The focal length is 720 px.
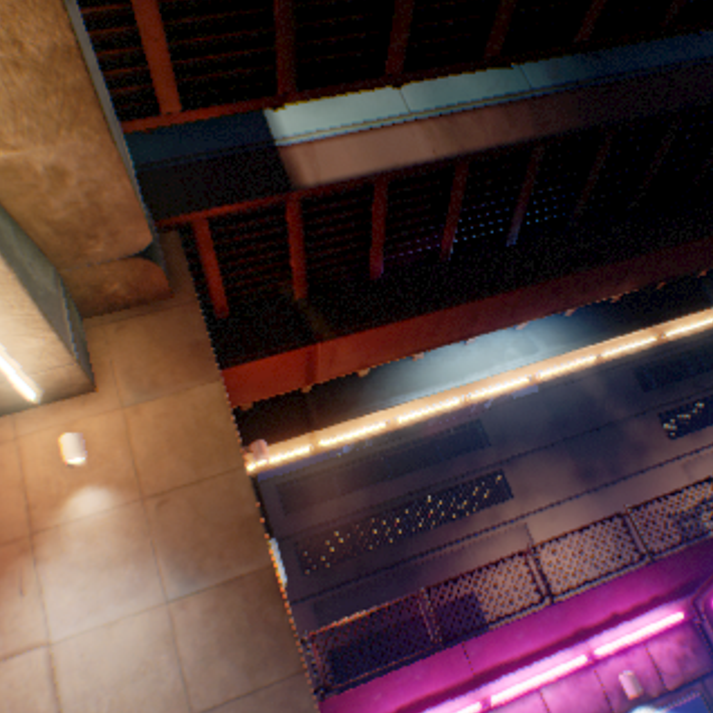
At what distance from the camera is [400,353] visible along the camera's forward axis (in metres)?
17.9

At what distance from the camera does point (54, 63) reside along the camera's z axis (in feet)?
23.1

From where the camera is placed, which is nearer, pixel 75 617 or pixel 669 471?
pixel 75 617

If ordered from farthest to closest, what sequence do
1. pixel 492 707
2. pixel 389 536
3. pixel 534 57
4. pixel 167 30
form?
pixel 389 536
pixel 492 707
pixel 534 57
pixel 167 30

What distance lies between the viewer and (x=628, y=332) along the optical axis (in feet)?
74.3

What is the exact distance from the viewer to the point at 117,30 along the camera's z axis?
31.9ft

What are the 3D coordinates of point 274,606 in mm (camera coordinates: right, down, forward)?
(-1070, 3489, 10242)

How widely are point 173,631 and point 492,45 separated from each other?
1014cm

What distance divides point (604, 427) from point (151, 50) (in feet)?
111

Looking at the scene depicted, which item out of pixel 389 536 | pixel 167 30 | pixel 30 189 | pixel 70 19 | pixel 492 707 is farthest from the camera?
pixel 389 536

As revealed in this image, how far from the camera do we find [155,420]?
11.4 metres

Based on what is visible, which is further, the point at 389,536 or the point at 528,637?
the point at 389,536

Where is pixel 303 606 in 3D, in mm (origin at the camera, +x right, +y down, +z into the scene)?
(-2219, 11624, 33967)

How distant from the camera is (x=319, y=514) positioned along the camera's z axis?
35861 millimetres

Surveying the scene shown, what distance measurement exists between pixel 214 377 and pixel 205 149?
4726 millimetres

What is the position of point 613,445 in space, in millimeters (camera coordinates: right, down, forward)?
(14186, 4861, 37903)

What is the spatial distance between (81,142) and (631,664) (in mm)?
13308

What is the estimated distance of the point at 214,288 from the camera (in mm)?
15182

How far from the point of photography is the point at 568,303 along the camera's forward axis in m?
18.7

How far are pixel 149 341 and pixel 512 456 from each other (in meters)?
28.6

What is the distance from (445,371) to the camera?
858 inches

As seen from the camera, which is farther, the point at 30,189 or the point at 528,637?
the point at 528,637

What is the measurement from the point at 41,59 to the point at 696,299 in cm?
2189
